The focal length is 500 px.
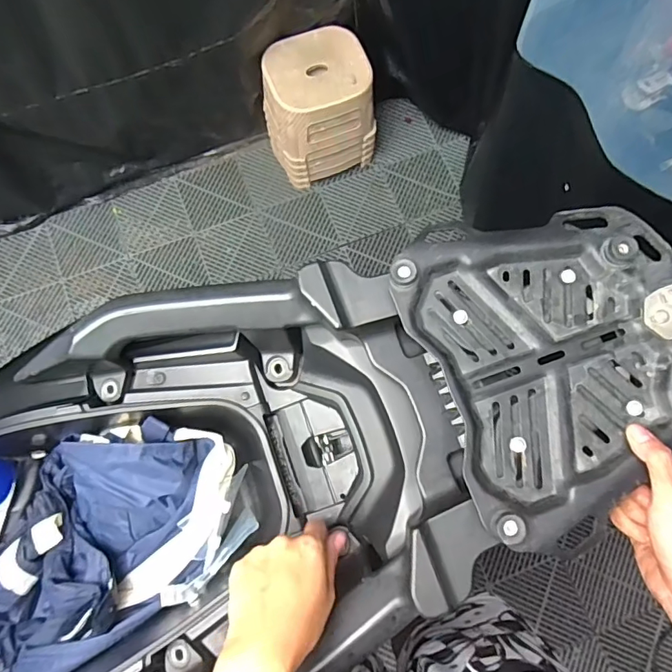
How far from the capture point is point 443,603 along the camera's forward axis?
0.397 metres

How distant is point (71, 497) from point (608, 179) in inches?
36.63

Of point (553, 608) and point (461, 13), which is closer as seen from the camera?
point (461, 13)

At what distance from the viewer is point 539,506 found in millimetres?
405

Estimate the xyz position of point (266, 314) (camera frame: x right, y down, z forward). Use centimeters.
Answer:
(-6.8, -2.2, 48.9)

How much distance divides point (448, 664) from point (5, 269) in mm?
1532

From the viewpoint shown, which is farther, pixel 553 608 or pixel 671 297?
pixel 553 608

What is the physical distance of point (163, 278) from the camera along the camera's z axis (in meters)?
1.475

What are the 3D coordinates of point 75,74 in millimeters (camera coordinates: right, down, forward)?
(-550, -551, 1053)

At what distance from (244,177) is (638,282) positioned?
1330 millimetres

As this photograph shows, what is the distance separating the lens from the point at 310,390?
1.734 feet

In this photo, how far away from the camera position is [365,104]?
128.7cm

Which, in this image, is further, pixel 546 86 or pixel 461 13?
pixel 461 13

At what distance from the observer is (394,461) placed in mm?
476

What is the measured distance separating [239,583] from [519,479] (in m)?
0.248

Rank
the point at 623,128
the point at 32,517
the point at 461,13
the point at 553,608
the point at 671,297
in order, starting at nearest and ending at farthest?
the point at 671,297
the point at 32,517
the point at 461,13
the point at 553,608
the point at 623,128

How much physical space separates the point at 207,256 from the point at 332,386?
108.2cm

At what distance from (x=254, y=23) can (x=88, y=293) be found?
2.813 ft

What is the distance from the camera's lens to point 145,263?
4.859 feet

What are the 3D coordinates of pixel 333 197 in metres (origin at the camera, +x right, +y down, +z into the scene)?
(-0.008, -0.423, 1.523)

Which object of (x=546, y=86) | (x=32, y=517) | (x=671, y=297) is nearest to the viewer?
(x=671, y=297)

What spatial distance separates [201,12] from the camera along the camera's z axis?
106.3 centimetres

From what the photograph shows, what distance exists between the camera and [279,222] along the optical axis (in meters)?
1.520
